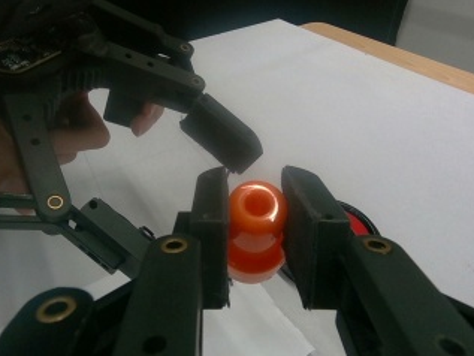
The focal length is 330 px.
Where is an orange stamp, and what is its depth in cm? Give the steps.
Location: (254, 228)
Edge pixels: (255, 283), (258, 181)
Apparent size = sqrt((258 - 255)^2 + (283 - 181)^2) = 102 px
Actual size: about 3.1 cm
Depth = focal length * actual size / apparent size = 330 * 3.1 / 102 = 10.0 cm
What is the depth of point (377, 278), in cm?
5.8
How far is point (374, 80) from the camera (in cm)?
38.8
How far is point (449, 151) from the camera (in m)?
0.28
